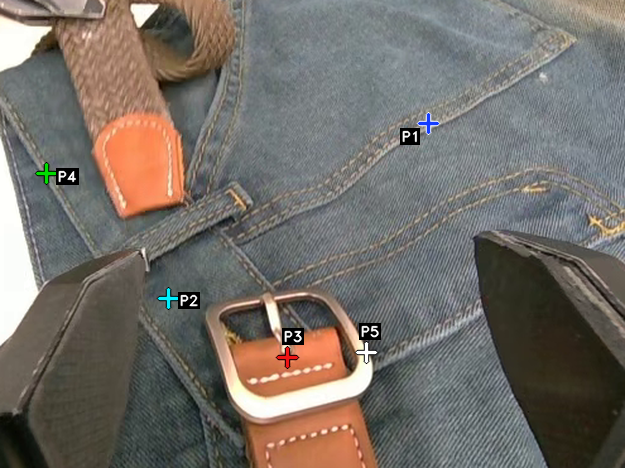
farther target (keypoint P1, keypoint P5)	keypoint P1
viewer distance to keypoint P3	13.1cm
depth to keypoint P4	18.1cm
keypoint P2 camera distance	15.6cm
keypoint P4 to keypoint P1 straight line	15.4cm
